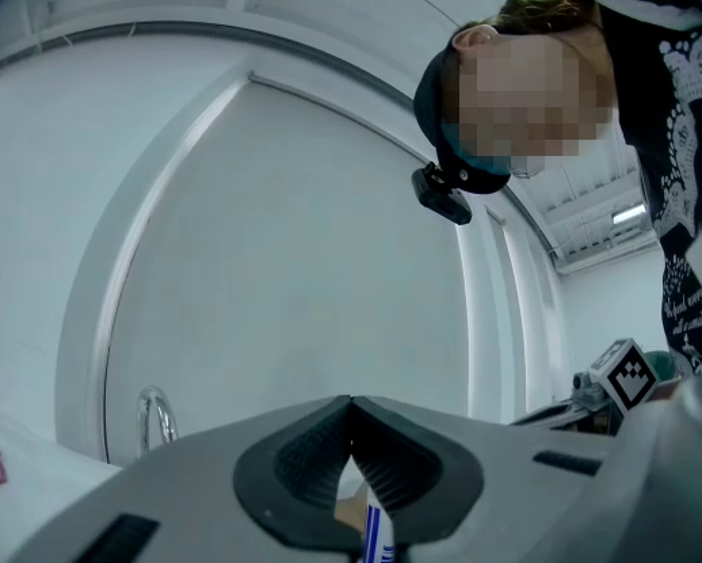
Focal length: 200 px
(1) What is the distance between the camera and pixel x=325, y=342?
Solution: Around 68cm.
(2) What is the distance between the camera and pixel x=251, y=121?
Solution: Around 82cm.
(3) What is the distance between the camera and pixel x=380, y=206?
Solution: Around 104cm.
(4) What is the distance between the camera and pixel x=224, y=201?
Solution: Around 65cm.
(5) What is the distance between the camera and pixel x=311, y=388?
Solution: Around 60cm.
